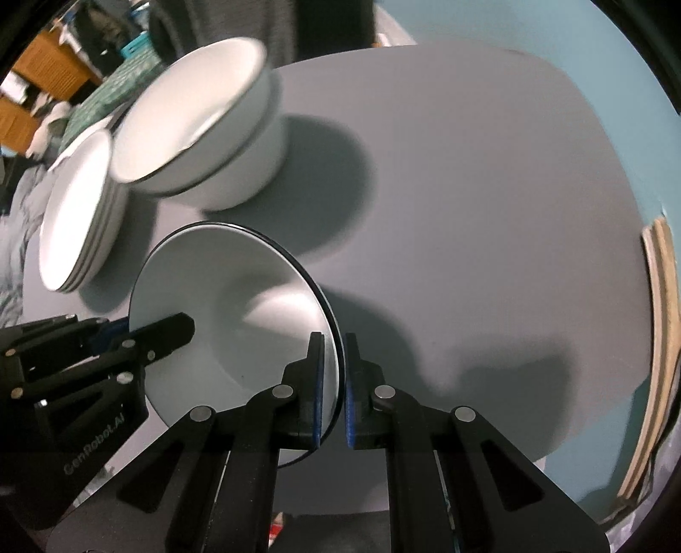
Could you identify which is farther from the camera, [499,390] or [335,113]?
[335,113]

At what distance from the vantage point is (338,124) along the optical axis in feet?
0.583

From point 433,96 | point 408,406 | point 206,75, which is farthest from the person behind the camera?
point 433,96

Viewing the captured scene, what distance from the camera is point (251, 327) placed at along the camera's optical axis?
15.4cm

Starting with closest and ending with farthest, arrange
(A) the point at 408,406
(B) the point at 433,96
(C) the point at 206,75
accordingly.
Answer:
(A) the point at 408,406
(C) the point at 206,75
(B) the point at 433,96

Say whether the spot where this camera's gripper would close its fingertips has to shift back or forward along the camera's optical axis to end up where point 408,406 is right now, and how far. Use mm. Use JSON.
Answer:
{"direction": "back", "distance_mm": 59}

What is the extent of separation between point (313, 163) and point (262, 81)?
81mm

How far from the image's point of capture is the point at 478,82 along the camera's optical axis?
16.6 cm

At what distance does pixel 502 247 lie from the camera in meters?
0.149

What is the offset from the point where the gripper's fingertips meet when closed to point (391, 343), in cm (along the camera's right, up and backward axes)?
(3.7, -0.6, -2.5)

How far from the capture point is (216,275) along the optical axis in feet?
0.465

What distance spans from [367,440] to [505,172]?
0.195 m

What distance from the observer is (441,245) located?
6.18 inches

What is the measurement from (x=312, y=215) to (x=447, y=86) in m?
0.170

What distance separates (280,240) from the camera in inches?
6.79

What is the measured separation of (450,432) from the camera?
62 millimetres

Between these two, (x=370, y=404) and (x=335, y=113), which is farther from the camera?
(x=335, y=113)

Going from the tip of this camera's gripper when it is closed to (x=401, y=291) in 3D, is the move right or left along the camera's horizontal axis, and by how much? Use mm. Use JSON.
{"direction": "right", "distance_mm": 43}

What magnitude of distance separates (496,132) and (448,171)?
6.7 centimetres

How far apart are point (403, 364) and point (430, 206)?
4.05 inches

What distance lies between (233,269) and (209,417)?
9.2cm

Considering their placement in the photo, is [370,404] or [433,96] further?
[433,96]

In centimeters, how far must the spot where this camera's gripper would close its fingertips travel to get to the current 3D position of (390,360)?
4.6

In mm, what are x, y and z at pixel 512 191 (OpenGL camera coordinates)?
(134, 62, -152)

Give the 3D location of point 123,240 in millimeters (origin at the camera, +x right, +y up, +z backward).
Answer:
(-203, 34, -198)

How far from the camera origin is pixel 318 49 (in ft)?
0.858

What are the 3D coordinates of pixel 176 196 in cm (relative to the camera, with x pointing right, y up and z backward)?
(-8.2, 4.2, -11.9)
